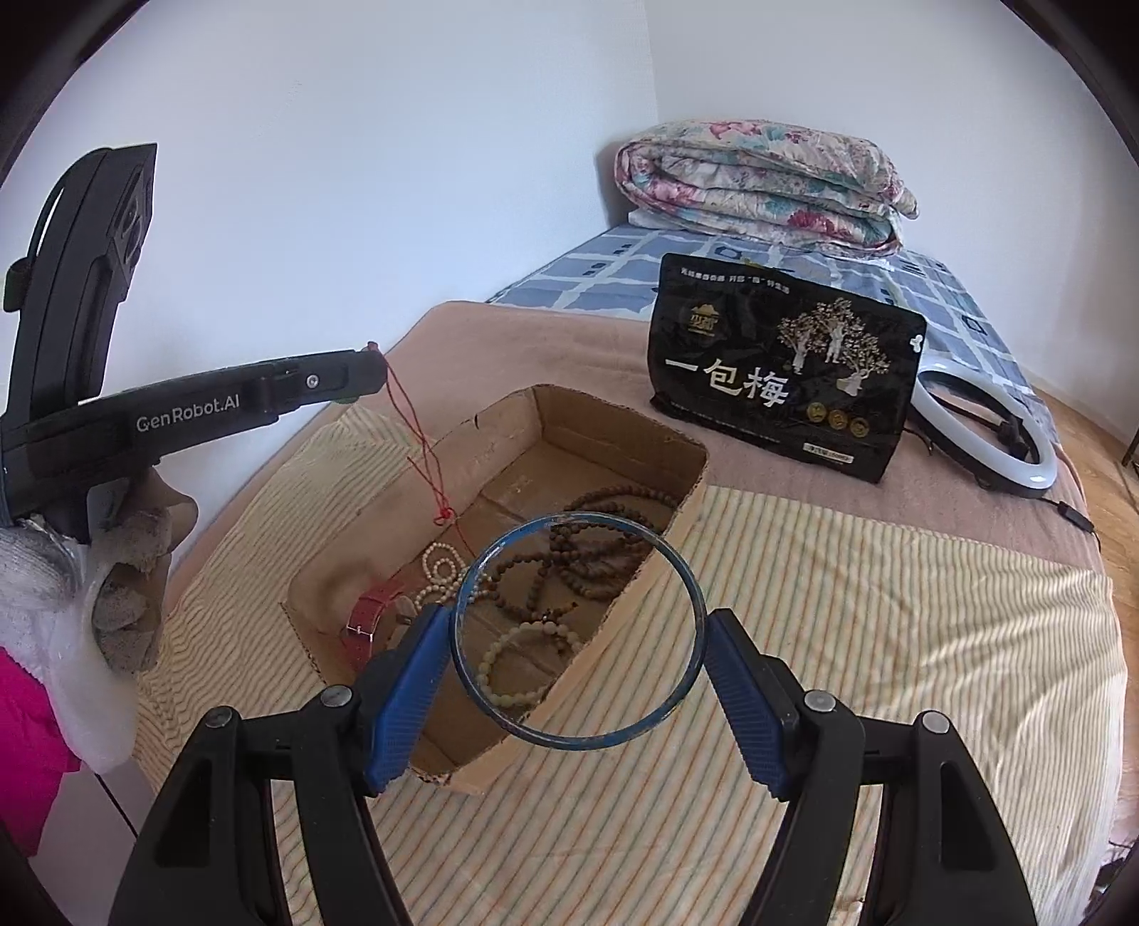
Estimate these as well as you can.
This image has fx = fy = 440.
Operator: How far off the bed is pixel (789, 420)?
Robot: Its height is 1 inch.
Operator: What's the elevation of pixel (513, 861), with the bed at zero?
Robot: Its height is 0 inches.
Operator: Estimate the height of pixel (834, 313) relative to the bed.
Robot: It's 5 inches up.
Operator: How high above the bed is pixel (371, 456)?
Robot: It's 0 inches up.
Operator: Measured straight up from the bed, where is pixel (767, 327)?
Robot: Its height is 4 inches.
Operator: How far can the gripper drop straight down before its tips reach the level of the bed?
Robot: I'd estimate 5 inches.
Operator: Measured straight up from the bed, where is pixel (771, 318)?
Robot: Its height is 4 inches.
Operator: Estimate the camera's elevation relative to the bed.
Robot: It's 10 inches up.
